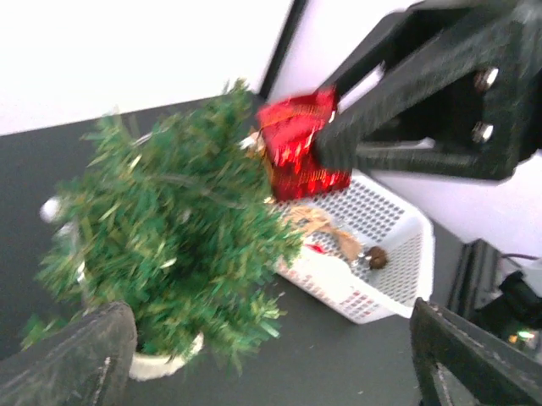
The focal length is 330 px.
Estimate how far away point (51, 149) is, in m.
0.53
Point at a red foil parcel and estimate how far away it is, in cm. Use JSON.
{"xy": [292, 122], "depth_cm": 13.4}
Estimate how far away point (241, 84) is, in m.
0.18
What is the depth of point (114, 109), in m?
0.65
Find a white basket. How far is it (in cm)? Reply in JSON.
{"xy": [383, 220], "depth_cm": 61.2}
